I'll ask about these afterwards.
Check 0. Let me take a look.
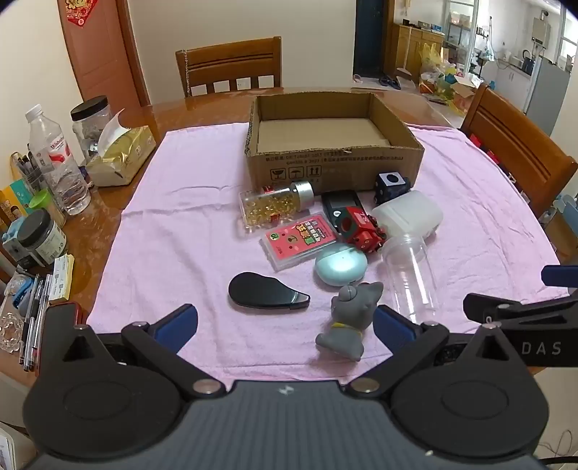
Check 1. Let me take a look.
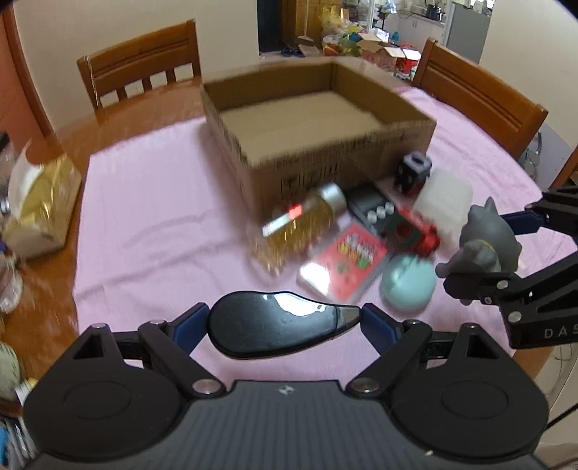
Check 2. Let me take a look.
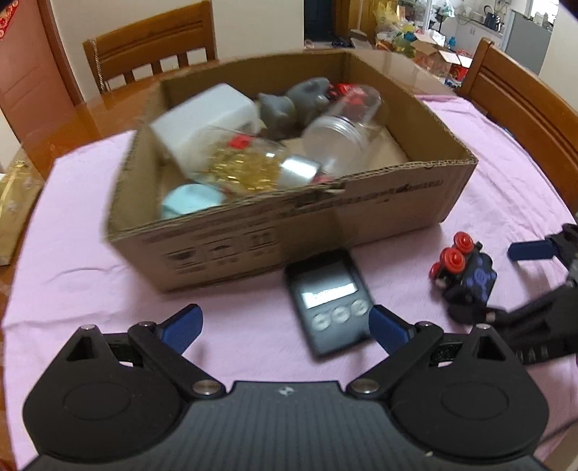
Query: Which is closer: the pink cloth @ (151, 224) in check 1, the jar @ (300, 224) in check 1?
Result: The nearer one is the jar.
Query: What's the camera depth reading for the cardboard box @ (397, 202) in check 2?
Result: Estimated at 0.166 meters.
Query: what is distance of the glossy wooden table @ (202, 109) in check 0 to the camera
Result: Its depth is about 0.626 meters.
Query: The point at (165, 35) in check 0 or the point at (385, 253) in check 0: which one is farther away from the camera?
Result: Probably the point at (165, 35) in check 0.
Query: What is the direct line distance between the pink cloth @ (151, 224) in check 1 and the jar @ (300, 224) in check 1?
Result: Around 0.167 meters.
